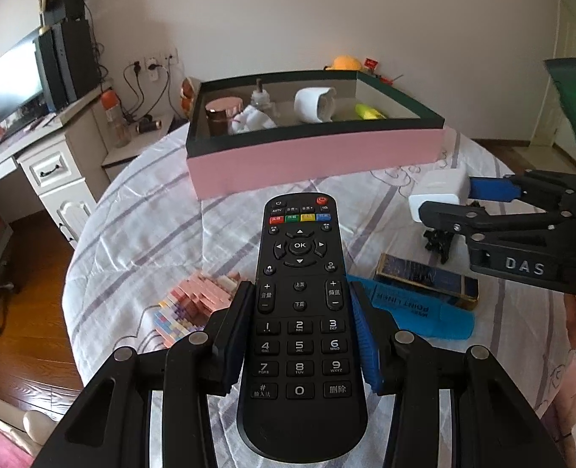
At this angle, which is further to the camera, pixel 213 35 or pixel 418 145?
pixel 213 35

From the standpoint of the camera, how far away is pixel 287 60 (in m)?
1.112

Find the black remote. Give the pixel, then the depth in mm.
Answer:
[300,315], 99 mm

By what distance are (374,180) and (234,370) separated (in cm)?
22.6

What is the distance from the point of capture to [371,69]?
1181 millimetres

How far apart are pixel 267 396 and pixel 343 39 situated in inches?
58.65

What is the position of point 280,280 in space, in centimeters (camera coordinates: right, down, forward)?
(-0.4, 2.1, 11.5)

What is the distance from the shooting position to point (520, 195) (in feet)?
0.443

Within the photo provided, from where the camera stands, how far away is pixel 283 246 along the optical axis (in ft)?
0.427

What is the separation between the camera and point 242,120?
0.825 feet

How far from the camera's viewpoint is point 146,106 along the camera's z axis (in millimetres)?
1071

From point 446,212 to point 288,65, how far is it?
1303mm

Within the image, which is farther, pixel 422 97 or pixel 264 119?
pixel 422 97

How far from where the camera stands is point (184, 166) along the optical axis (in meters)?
0.279

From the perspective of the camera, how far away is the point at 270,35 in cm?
99.5

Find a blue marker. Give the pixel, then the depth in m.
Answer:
[415, 311], 0.139 m

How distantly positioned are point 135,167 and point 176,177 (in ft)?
0.250

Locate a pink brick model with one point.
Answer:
[194,306]

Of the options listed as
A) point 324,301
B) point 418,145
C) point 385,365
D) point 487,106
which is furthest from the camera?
point 487,106

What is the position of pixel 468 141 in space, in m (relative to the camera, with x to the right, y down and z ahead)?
(0.282, -0.141, 0.318)

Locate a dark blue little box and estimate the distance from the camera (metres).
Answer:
(428, 281), 0.154 metres
